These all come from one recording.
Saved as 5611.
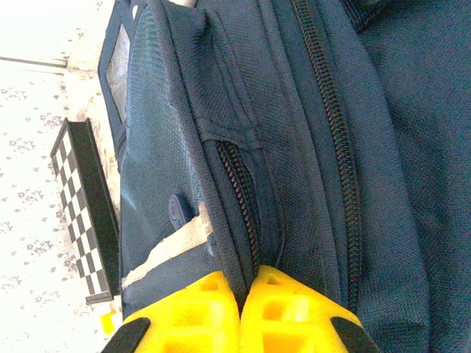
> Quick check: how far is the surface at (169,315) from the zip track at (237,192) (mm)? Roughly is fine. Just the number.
36
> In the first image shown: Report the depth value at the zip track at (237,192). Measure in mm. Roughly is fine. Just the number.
83
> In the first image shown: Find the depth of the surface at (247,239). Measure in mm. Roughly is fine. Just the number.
82
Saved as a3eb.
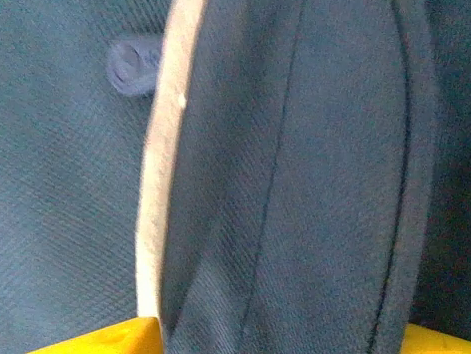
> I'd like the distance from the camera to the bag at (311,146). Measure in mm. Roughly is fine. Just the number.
78
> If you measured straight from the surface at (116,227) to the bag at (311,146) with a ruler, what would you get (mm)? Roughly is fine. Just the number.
68
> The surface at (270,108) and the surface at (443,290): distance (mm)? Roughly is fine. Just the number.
54
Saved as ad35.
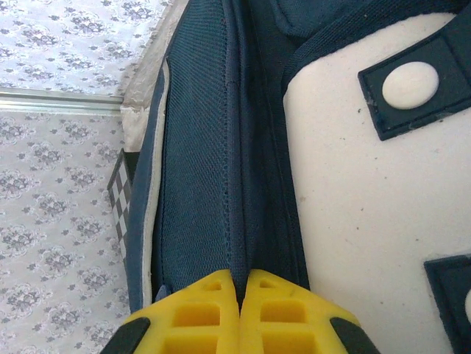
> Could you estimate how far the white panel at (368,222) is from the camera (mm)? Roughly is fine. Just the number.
102
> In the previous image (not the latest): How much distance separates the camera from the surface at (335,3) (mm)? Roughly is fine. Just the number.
76
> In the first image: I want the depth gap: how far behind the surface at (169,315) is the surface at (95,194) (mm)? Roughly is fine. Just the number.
473
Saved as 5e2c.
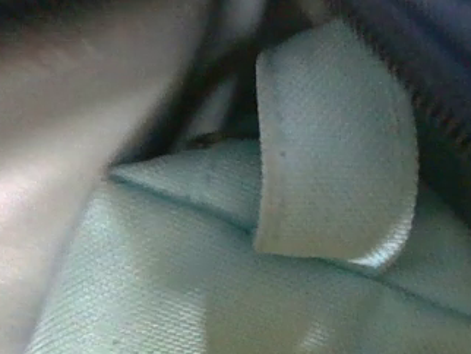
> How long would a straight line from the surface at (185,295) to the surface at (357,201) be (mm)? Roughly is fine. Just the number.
32
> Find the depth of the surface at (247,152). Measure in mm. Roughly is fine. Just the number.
100
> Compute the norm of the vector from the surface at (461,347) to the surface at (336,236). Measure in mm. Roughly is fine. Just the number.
29
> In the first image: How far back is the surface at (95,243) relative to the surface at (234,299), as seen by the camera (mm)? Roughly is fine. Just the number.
447
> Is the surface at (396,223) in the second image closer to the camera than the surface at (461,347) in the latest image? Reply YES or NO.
YES.
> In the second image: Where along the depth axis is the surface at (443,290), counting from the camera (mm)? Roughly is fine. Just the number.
81
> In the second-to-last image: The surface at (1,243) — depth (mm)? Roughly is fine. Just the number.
553
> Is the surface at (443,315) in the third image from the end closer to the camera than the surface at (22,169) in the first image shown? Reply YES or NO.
YES.
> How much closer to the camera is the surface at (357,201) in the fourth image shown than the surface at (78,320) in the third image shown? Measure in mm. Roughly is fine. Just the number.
502
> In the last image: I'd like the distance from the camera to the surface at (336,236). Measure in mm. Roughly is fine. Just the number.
89
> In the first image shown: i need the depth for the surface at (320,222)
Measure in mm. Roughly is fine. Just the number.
95
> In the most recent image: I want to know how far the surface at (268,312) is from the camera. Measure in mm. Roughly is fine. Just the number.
93
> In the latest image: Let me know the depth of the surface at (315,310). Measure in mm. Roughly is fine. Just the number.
93
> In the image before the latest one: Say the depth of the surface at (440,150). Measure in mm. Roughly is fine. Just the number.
88
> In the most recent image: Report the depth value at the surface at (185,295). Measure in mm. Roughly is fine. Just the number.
93
